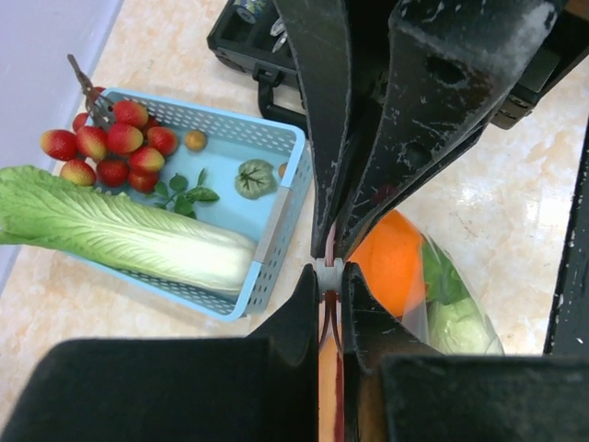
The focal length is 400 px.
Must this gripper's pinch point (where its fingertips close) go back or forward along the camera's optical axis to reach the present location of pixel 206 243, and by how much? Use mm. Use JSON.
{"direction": "forward", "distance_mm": 281}

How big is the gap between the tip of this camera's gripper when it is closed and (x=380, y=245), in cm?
8.9

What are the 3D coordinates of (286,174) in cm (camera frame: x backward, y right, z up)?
(-40.7, -0.7, 4.7)

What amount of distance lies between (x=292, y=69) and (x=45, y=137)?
0.974ft

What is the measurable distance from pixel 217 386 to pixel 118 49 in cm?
74.8

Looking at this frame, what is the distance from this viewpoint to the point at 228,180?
529 millimetres

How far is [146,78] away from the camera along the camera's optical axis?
2.058 feet

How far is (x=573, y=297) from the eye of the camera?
1.179 ft

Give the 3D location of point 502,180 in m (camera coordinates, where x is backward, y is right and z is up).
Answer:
(-0.410, 0.226, 0.043)

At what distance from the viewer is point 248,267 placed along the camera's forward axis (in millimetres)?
430

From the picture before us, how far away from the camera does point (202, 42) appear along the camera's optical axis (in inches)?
23.80

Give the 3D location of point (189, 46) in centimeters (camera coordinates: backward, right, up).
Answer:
(-61.2, -15.6, 26.2)

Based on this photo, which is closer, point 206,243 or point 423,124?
point 423,124

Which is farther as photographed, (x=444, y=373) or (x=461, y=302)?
(x=461, y=302)

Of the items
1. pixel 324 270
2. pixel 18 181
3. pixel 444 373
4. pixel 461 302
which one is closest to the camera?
pixel 444 373

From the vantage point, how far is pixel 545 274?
375 millimetres

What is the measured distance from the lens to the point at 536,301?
1.222 ft

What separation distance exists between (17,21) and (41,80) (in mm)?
80

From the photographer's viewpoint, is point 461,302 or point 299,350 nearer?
point 299,350

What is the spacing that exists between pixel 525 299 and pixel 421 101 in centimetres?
37.9

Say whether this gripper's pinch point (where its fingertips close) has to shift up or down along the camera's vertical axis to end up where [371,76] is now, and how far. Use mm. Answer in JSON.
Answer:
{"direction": "up", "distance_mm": 52}

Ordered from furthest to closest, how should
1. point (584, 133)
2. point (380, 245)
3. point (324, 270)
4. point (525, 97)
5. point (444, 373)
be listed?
point (584, 133) → point (380, 245) → point (324, 270) → point (525, 97) → point (444, 373)

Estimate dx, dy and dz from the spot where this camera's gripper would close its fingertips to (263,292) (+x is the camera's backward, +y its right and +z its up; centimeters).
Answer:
(-30.1, -4.9, -6.0)

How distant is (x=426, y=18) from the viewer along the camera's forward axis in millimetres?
60

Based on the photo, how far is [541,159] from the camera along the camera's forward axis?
400 mm

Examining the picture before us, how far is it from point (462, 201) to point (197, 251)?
0.29 meters
